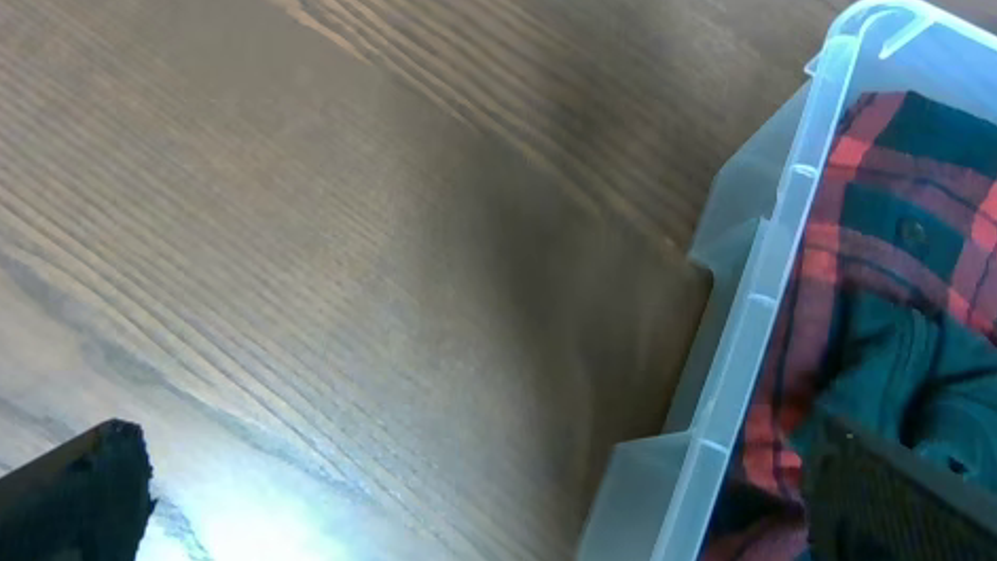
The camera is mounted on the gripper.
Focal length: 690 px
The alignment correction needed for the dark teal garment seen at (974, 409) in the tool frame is 164 mm right and 79 mm down.
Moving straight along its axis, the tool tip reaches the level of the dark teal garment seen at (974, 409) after 95 mm.
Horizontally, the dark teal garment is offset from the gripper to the right.
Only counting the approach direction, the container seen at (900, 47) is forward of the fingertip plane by 209 mm.
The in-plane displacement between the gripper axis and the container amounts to 181 mm right and 10 mm up.
